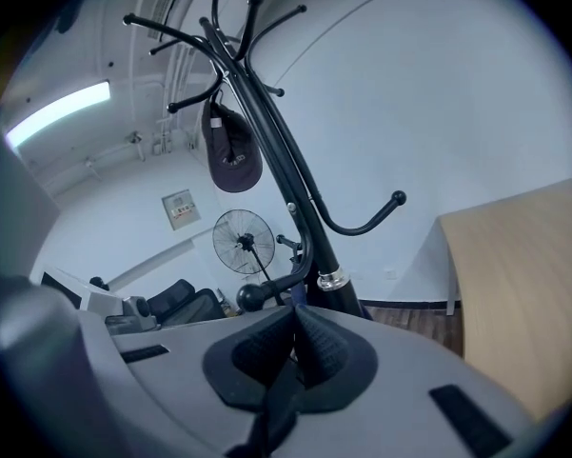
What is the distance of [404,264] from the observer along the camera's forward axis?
0.80 metres

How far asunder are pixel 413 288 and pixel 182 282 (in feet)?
5.46

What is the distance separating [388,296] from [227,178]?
53.84 inches

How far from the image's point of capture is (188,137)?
2088mm

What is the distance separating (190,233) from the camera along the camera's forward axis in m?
2.06

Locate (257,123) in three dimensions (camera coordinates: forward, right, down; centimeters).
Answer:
(17.7, -4.1, -14.9)

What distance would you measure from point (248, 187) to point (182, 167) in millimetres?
2666

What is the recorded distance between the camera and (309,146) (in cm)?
99.3

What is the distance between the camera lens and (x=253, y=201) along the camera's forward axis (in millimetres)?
1804

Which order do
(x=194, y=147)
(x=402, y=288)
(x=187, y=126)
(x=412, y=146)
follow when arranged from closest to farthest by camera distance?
(x=412, y=146) → (x=402, y=288) → (x=187, y=126) → (x=194, y=147)

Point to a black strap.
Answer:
(272, 417)

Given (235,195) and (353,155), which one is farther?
(235,195)

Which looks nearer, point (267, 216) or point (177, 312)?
point (177, 312)

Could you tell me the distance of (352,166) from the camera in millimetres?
844

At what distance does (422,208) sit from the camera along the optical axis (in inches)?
24.85

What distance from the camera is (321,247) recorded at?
0.19 metres

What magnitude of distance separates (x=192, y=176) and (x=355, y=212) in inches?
102.40

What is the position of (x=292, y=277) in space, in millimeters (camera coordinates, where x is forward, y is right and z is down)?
(145, 7, 51)
